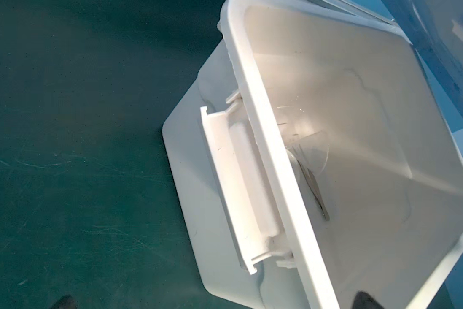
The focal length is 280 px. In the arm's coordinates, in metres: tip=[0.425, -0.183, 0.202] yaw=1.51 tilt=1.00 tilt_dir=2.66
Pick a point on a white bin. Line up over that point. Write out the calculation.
White bin: at (327, 195)
Going straight down, the gripper lands at: (90, 287)
Gap right in the image ≈ 0.331 m
Gap up in the image ≈ 0.110 m
Image right, in the arm's axes = (cos(yaw), sin(yaw)) = (cos(1.51), sin(1.51)) = (0.061, 0.998)
Image up, in the arm's axes = (-sin(yaw), cos(yaw)) = (-0.998, 0.061)
Move = gap right × image right + gap up × image up = 0.331 × (0.061, 0.998) + 0.110 × (-0.998, 0.061) = (-0.090, 0.337) m
New position = tip + move = (0.425, -0.183) + (-0.090, 0.337) = (0.335, 0.154) m
Distance to move = √((-0.090)² + 0.337²) = 0.349 m
Already lined up (within 0.02 m)? 0.349 ≥ 0.02, so no
